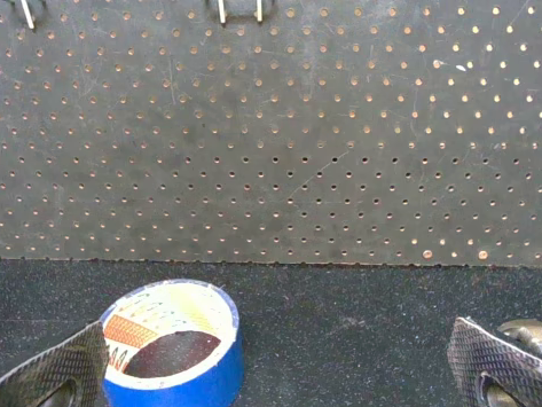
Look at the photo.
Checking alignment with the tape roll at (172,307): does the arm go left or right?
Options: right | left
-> left
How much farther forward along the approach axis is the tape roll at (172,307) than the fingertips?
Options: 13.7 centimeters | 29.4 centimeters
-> 13.7 centimeters
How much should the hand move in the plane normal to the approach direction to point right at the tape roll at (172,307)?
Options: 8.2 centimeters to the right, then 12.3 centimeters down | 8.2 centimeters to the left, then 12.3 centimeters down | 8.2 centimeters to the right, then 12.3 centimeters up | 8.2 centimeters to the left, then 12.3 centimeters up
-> 8.2 centimeters to the left, then 12.3 centimeters down
